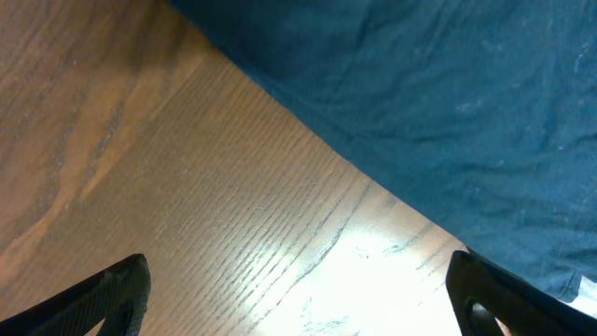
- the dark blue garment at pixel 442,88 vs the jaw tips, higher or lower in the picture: higher
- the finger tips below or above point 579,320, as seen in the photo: above
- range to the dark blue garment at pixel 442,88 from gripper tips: 7.0 in
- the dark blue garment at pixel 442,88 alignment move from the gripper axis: 4.0 in to the right, 1.3 in up
